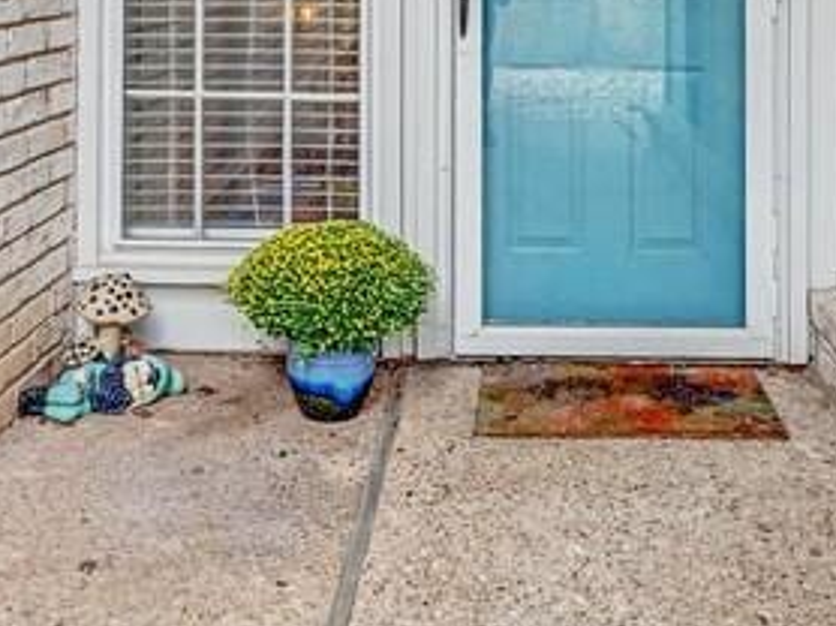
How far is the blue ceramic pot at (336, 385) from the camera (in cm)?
339.3
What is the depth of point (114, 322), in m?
3.71
